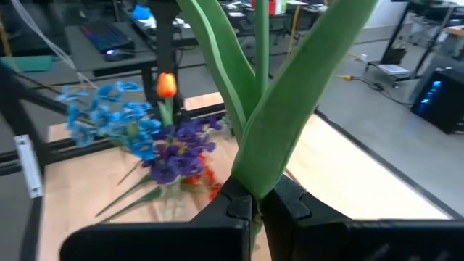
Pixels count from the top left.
Q1. What's the orange bloom at 167,87's width? Reply in plain English.
A1. A grasp on the orange bloom at 167,87 requires a jaw opening of about 3.2 centimetres.

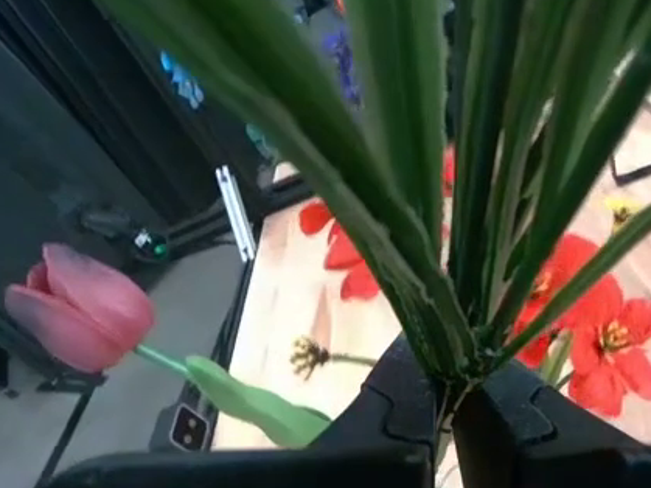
Q2. What's the pink tulip at 81,306's width? Reply in plain English.
A2. A grasp on the pink tulip at 81,306 requires a jaw opening of about 4.5 centimetres.

